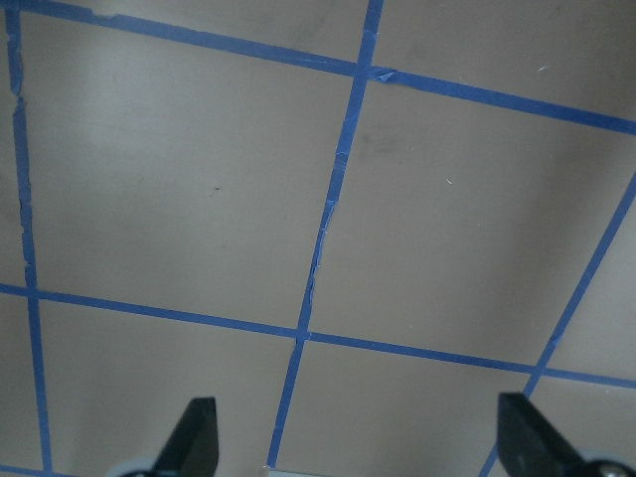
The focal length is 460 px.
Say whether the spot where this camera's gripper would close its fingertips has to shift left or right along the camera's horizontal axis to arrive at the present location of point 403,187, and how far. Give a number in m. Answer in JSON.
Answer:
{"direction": "right", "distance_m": 0.055}

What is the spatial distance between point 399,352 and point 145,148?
289 millimetres

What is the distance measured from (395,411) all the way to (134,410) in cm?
26.7

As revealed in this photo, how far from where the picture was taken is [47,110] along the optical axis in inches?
13.35

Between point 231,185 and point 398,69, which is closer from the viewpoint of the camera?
point 398,69

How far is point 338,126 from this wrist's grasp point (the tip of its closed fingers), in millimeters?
235

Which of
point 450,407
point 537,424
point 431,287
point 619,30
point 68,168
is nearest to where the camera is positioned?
point 537,424

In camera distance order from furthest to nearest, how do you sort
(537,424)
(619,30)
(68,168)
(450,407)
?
(450,407), (68,168), (619,30), (537,424)

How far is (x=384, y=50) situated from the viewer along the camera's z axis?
1.062 feet

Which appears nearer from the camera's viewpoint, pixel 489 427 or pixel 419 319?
pixel 419 319

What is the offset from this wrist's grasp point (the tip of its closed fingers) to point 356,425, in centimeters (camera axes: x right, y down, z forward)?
(2.6, 13.7, 32.2)

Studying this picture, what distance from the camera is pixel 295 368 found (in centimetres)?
44.8

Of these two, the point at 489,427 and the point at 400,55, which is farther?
the point at 489,427

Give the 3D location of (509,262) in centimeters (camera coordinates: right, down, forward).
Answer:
(16.4, 2.0, 39.9)

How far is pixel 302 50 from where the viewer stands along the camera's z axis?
0.32m

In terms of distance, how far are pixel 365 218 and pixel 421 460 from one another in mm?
300

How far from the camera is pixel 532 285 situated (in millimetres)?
409

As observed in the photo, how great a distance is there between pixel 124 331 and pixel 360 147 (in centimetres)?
27.3

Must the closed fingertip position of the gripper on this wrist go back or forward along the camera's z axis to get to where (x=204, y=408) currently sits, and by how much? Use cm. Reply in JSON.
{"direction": "back", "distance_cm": 2.4}

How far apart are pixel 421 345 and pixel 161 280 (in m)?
0.25

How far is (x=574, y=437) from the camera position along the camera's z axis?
0.49 m

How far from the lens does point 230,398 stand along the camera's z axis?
18.32 inches

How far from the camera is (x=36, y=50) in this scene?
0.32m

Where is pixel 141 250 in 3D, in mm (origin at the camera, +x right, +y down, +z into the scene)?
(-151, 9, 391)

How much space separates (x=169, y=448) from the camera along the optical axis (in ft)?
0.38

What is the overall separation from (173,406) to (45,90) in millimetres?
314

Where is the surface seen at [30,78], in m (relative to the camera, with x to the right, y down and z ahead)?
(-0.207, -0.116, 0.329)
